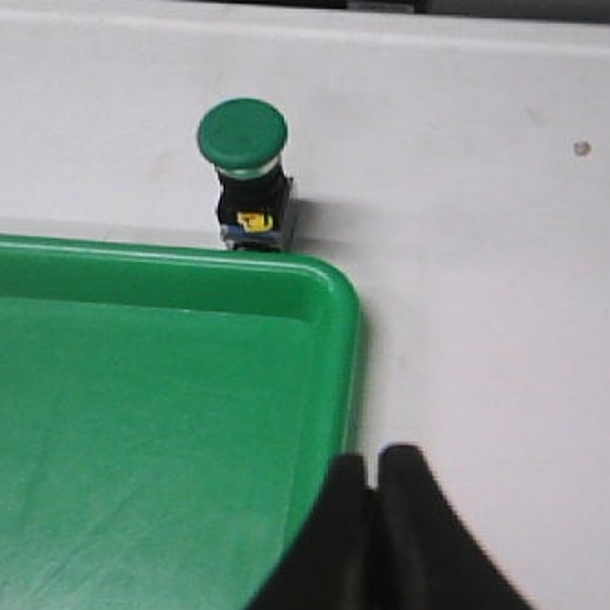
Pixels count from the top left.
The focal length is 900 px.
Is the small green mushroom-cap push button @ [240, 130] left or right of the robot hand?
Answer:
left
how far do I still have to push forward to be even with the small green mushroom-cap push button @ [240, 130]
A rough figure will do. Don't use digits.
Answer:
two hundred seventy-six millimetres
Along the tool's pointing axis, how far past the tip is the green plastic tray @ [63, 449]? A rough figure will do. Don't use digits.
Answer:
two hundred thirty-five millimetres
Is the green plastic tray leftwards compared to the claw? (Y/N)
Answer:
Y
